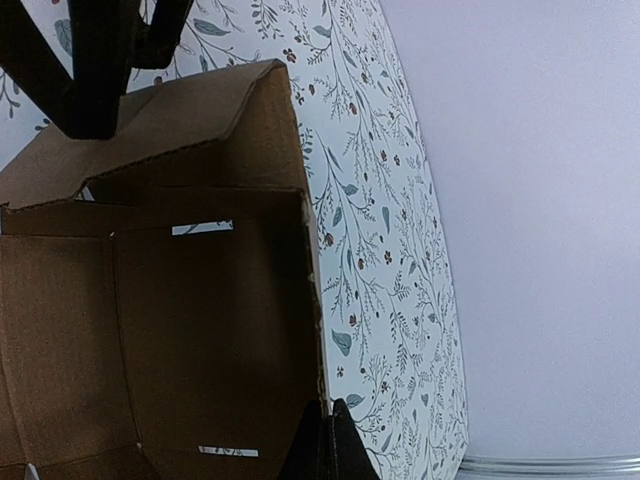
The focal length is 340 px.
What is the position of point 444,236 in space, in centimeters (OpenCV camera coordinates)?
(21.3, -0.3, 56.6)

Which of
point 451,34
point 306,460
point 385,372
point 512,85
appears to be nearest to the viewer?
point 306,460

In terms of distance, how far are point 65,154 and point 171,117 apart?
4.0 centimetres

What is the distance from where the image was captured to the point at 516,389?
53.4cm

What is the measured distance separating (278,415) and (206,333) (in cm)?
5.0

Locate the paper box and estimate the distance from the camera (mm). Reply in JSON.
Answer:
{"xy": [151, 331], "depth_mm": 148}

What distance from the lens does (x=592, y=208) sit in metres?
0.414

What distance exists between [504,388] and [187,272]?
63.7 cm

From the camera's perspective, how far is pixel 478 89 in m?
0.480

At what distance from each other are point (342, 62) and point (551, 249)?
1.397ft

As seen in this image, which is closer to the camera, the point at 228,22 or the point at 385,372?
the point at 228,22

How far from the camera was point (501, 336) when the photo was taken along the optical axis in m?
0.539

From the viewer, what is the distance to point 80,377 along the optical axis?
0.398ft

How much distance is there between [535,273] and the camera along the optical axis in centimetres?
48.8

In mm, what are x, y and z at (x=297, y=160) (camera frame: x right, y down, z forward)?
(-9, -28, 122)

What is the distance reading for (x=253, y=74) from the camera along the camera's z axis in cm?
9.1

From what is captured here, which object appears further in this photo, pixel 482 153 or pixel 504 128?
pixel 482 153

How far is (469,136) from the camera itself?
508mm
